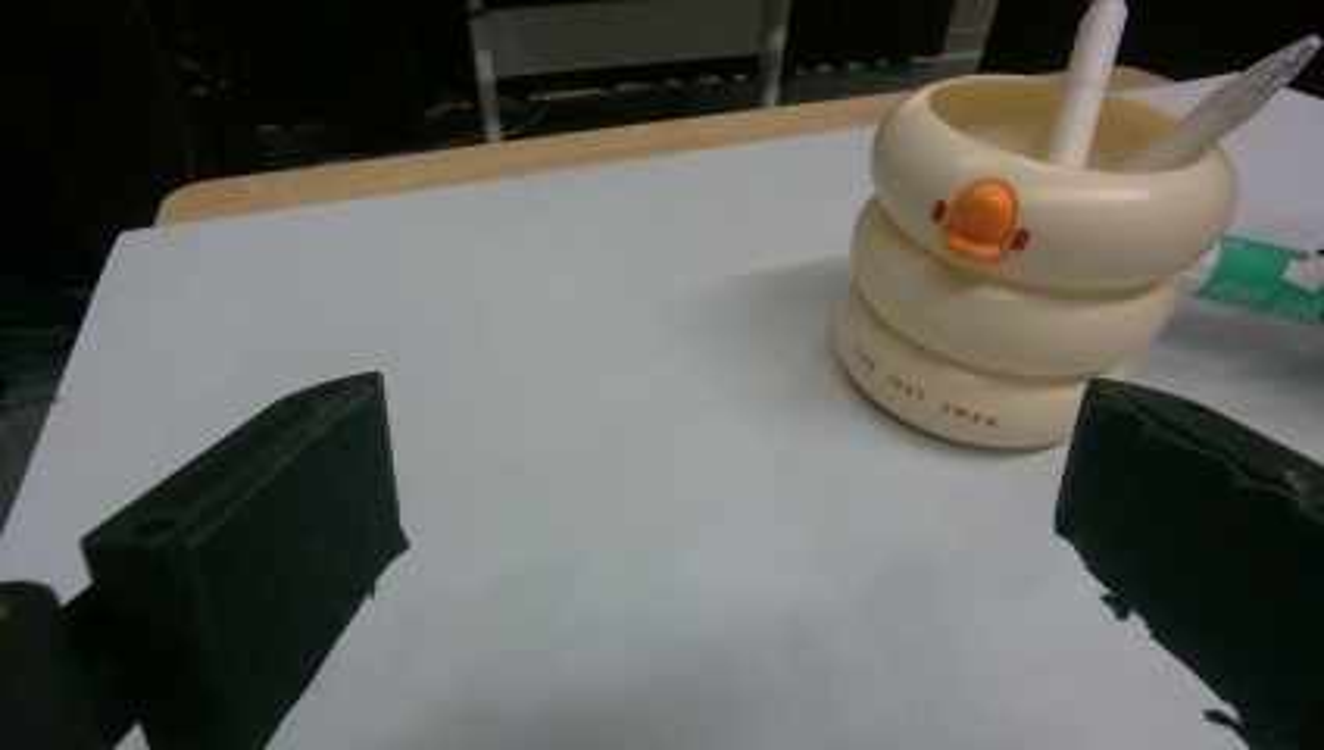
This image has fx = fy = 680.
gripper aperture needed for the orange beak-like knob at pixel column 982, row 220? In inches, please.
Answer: roughly 0.6 in
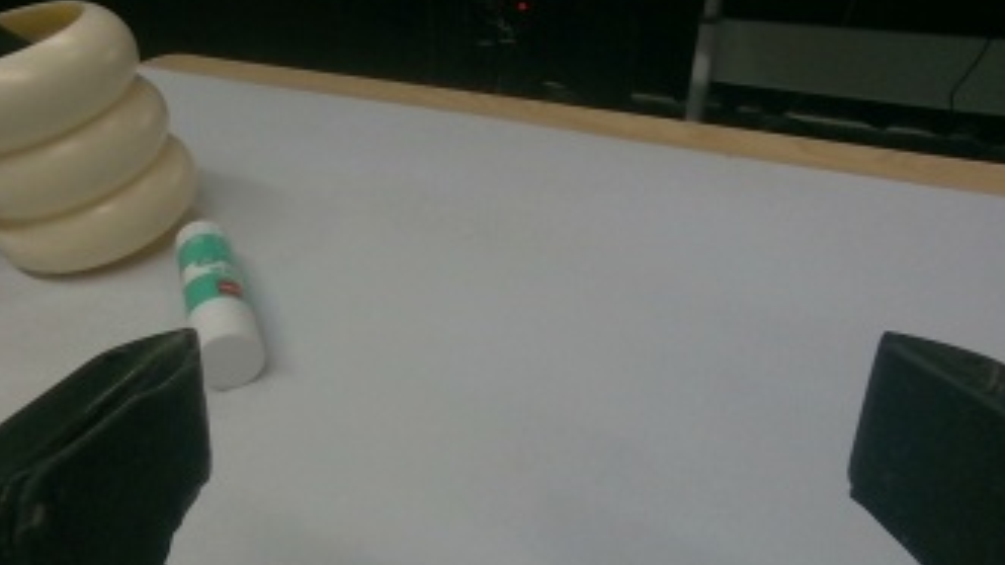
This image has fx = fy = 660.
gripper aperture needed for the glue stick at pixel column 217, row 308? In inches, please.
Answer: roughly 0.9 in
